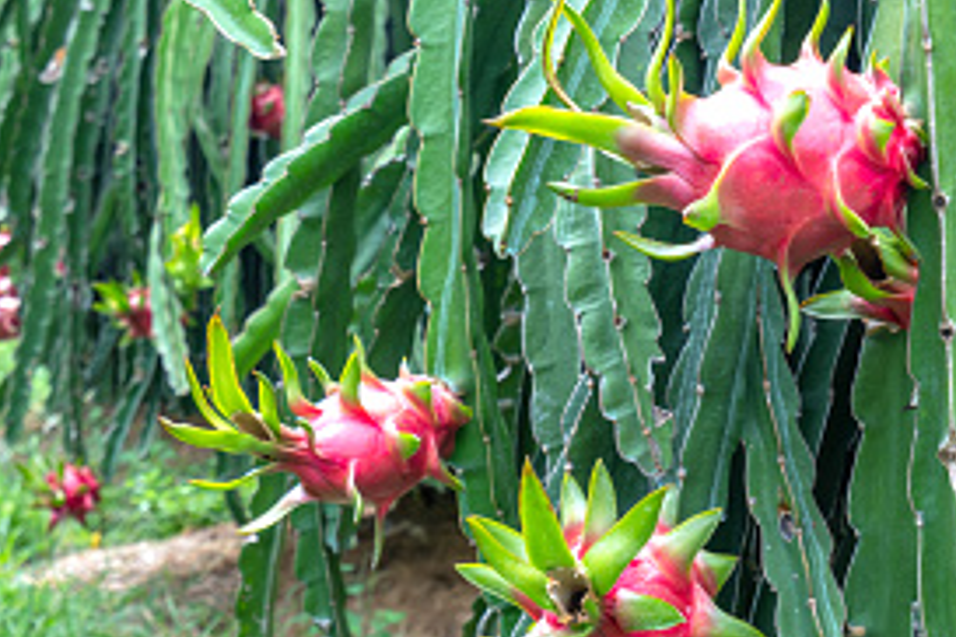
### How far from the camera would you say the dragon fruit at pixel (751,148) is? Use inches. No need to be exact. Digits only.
35

